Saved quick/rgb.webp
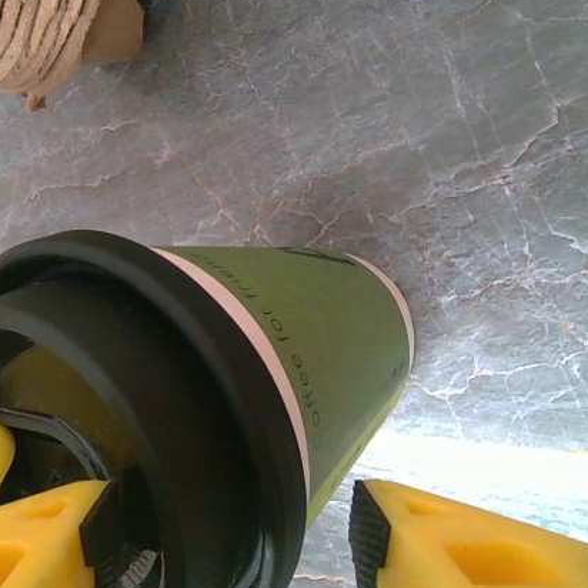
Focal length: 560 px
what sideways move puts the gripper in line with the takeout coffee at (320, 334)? 1.9 centimetres to the right.
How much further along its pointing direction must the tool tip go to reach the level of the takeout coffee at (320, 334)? 4.1 centimetres.
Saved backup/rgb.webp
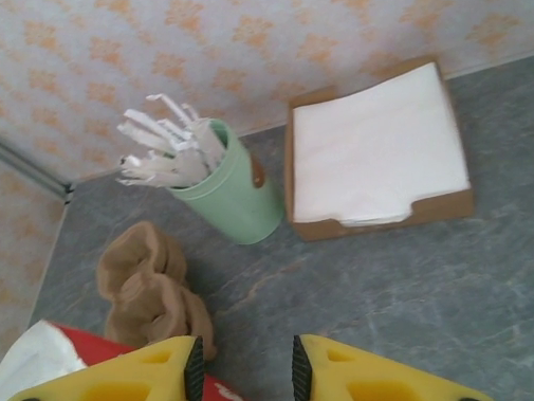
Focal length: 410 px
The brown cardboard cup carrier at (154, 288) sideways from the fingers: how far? 11.2 centimetres to the left.
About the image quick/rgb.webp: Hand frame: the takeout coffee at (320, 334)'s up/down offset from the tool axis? 0.9 centimetres up.
